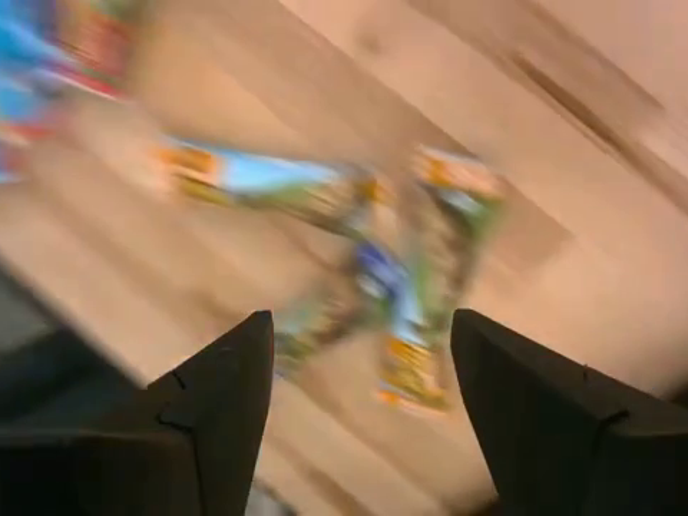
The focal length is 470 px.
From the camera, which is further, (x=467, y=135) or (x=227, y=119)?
(x=227, y=119)

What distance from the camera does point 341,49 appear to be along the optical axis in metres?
0.207

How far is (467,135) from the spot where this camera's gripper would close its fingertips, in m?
0.128

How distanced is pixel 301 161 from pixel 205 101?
5.9 cm

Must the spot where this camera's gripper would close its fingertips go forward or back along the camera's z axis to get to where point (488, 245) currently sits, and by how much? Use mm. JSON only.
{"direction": "forward", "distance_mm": 111}

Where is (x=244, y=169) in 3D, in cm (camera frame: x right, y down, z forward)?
(-5.3, -4.6, 24.5)

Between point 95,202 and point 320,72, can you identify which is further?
point 95,202

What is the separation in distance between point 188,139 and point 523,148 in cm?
16.8

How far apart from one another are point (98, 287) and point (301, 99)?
19.9 cm

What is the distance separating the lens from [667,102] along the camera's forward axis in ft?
0.585

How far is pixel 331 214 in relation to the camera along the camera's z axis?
0.239 meters

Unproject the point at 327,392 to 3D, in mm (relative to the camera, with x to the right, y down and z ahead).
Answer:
(-10, 82, 285)

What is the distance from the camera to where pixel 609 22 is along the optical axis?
0.174 metres

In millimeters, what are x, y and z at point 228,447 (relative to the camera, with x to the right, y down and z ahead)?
(-18, 30, 73)

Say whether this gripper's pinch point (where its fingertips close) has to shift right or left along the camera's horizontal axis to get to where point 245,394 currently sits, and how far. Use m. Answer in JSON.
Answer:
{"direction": "left", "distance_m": 0.024}

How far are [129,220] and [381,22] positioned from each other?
0.613 feet

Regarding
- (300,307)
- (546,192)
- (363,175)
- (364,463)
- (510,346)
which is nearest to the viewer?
(510,346)

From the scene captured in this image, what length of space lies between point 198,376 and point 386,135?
6.56 inches

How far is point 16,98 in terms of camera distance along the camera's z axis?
0.272 metres

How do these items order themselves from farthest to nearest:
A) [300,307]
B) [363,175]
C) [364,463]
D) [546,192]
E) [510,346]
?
[364,463] > [300,307] > [363,175] > [546,192] > [510,346]

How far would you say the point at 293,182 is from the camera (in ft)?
0.784

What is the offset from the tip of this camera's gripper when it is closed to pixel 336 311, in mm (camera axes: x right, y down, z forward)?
(-12, 12, 152)

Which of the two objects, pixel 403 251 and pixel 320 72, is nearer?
pixel 320 72

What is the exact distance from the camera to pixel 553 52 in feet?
0.600

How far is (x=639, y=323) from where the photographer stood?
0.697ft

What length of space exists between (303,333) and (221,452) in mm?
205

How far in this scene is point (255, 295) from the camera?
0.275 m
